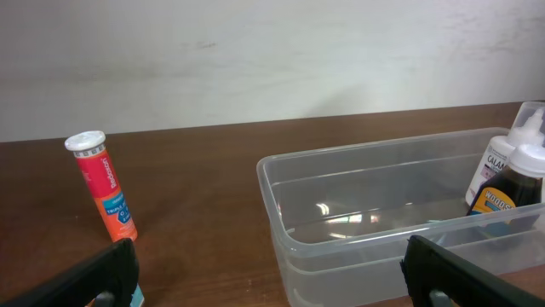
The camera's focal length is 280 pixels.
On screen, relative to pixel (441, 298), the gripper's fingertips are higher.
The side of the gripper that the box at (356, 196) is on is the right.
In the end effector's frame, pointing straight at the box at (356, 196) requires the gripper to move down.
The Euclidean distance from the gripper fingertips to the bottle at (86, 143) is 24.0 centimeters.
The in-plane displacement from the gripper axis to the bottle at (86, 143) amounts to 17.5 centimeters to the left and 3.1 centimeters down.
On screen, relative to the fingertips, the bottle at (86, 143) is higher.
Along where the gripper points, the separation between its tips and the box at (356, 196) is 21.6 centimeters.
